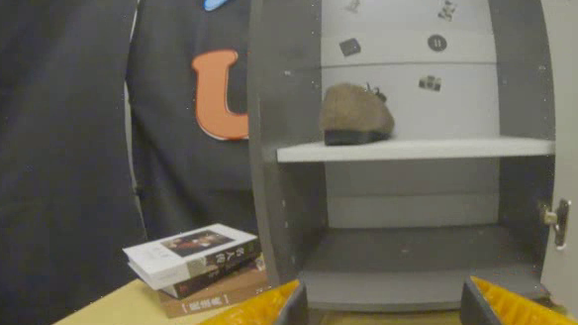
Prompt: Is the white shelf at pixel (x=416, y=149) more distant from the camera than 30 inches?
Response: no

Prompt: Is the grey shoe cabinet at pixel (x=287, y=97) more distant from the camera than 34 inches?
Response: no

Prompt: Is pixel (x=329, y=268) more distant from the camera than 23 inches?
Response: no

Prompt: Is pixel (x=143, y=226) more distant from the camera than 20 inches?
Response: yes

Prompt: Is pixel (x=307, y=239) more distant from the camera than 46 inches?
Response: no

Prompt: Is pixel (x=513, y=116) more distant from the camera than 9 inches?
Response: yes

